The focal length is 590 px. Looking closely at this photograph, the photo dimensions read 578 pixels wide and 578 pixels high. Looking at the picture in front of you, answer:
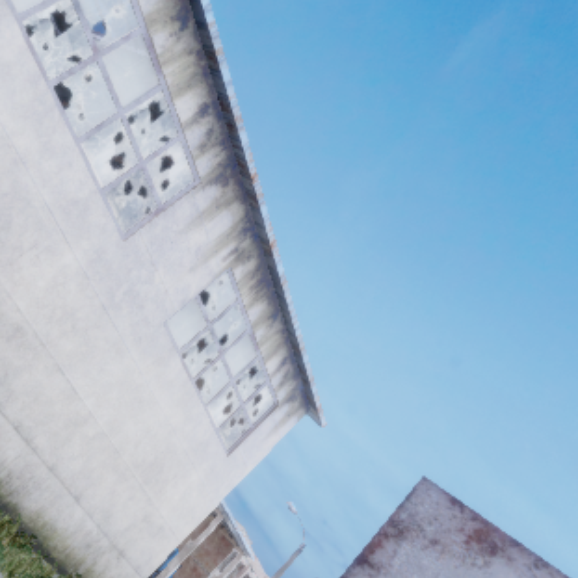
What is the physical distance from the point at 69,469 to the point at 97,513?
184 cm

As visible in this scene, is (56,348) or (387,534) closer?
(387,534)

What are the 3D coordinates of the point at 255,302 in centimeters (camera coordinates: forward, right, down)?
(1488, -94, 27)

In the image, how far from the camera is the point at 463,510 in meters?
1.23

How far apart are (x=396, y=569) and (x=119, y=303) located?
1108 centimetres

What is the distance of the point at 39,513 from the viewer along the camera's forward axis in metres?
12.3

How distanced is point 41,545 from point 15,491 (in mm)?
1907

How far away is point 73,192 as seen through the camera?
32.1 ft

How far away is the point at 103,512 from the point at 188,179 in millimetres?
8377

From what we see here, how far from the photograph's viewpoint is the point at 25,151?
28.9 ft

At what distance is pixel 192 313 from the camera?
883 inches

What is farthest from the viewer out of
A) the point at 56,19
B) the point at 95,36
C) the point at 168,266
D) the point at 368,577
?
the point at 56,19

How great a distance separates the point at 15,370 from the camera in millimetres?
10413

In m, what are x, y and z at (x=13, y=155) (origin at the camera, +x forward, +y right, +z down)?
(8.71, -4.39, -2.13)

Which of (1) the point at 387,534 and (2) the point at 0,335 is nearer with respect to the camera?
(1) the point at 387,534

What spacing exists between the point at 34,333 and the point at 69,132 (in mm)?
3749

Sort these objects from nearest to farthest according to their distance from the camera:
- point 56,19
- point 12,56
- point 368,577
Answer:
point 368,577 < point 12,56 < point 56,19

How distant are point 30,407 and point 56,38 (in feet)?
36.8

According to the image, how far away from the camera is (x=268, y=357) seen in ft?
53.4

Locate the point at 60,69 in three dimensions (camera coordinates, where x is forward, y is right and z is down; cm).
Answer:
(1763, -739, -708)

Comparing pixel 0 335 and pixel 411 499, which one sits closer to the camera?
pixel 411 499

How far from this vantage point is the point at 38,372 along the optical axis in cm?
1081

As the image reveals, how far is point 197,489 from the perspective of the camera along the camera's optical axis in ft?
53.6
